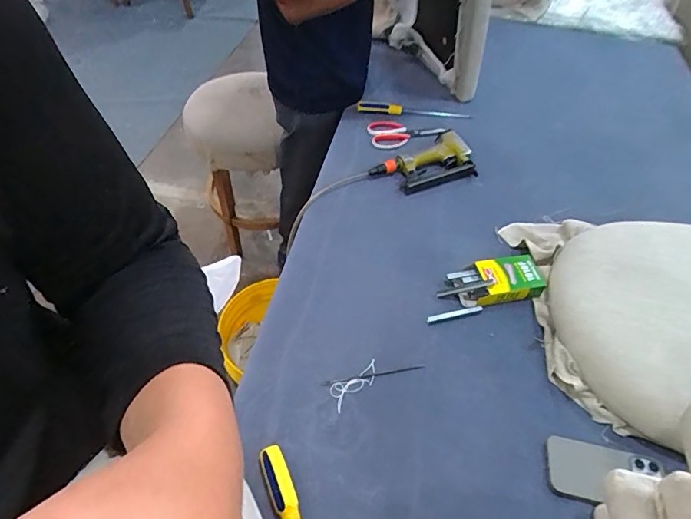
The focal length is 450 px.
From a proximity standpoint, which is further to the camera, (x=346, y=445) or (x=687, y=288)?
(x=687, y=288)

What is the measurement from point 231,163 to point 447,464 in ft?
3.631

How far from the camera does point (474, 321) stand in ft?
2.584

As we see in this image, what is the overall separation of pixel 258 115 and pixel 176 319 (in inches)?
50.05

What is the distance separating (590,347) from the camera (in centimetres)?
70.4

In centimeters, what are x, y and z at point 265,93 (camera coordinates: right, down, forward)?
(-26.3, -54.4, 146.9)

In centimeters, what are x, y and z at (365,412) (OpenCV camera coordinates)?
(3.0, 23.3, 68.3)

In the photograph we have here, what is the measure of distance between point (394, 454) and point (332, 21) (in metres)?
0.975

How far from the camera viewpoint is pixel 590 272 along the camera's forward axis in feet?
2.513

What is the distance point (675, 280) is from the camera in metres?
0.757

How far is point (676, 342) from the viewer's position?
691 millimetres

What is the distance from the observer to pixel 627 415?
66.3 centimetres

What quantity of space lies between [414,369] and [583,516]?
0.294m

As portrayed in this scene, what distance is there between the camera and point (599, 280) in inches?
29.65

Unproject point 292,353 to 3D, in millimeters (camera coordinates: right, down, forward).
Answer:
(-85, 153, 729)

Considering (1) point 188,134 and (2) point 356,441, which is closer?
(2) point 356,441

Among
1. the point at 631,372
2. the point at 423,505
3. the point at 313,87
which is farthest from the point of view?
the point at 313,87

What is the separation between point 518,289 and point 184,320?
2.137 feet

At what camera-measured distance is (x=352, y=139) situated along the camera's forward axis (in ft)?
3.822

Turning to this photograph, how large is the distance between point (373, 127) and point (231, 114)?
585mm

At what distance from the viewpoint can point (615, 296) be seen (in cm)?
73.3

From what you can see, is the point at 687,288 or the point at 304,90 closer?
the point at 687,288

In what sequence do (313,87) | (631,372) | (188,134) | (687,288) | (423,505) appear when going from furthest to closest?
(188,134) → (313,87) → (687,288) → (631,372) → (423,505)
